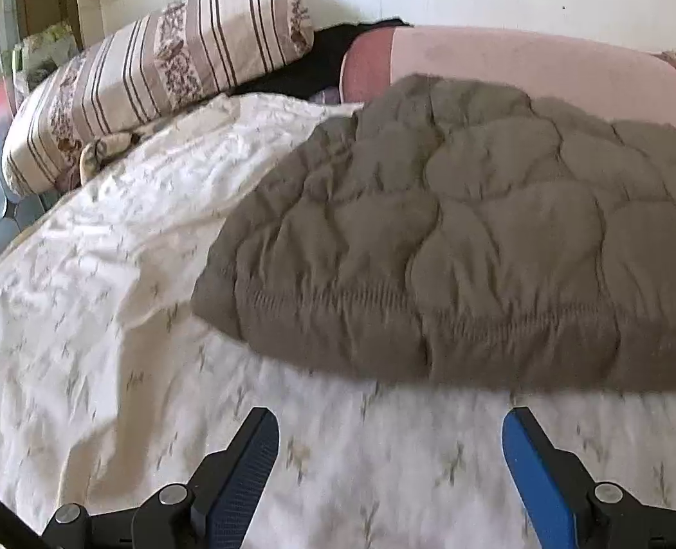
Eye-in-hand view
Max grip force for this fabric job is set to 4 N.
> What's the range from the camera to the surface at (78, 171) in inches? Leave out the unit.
26
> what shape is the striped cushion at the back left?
It's a long, rounded shape, a bit like a bolster.
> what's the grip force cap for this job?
4 N
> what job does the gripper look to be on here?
It looks set to handle or fold the quilted item on the bed, though it isn't holding anything yet.
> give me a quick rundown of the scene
A grey-brown quilted item lies on a pale patterned bed sheet, in front of the open gripper fingers. Behind it are a striped floral cushion on the left, some black fabric and a pink padded piece, with a pale wall at the back.
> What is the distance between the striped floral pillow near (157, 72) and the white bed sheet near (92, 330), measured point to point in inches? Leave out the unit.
24
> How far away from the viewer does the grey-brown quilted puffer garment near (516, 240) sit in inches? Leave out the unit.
7
